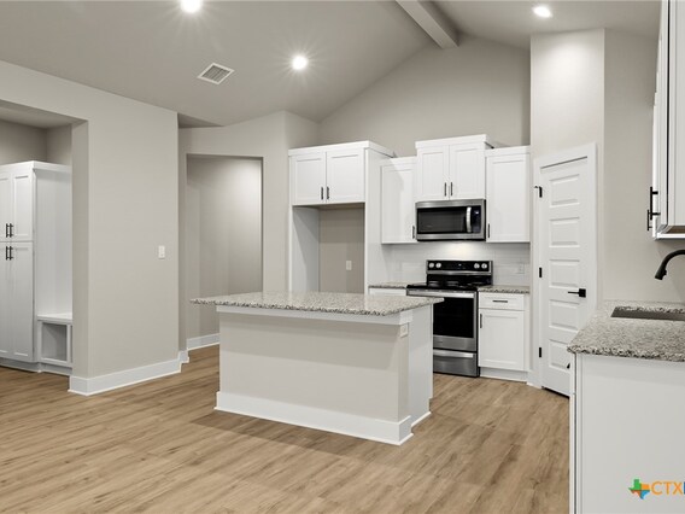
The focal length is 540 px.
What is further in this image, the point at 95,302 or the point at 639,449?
the point at 95,302

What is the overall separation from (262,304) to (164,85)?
2566 millimetres

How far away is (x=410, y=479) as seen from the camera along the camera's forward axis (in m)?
2.90

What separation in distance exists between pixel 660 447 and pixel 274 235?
491cm

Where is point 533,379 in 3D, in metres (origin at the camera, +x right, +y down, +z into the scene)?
(1.77, 1.13, 4.98)

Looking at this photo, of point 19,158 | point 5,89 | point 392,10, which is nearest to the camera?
point 5,89

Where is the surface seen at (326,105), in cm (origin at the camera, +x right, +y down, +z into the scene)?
(-20, -184, 656)

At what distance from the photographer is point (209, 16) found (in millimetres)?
4328

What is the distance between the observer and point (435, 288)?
5439mm

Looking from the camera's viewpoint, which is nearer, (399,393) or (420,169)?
(399,393)

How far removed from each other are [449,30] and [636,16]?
1.98 metres

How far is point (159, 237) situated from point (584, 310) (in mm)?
3963

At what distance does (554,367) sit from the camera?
4.72 metres

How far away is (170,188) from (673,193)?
471 centimetres

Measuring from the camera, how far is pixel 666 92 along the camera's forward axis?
180 cm

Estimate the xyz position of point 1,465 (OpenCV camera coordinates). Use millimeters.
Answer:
(-1986, 1213, 3158)

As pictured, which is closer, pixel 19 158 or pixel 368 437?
pixel 368 437

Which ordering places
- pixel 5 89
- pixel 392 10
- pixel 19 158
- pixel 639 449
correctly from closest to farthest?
pixel 639 449 → pixel 5 89 → pixel 392 10 → pixel 19 158

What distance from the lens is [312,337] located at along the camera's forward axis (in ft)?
12.5

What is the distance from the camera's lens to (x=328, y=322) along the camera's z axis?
3.72 m

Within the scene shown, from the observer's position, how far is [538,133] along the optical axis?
488 centimetres

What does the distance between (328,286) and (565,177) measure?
10.4 ft

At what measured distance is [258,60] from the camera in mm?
5185
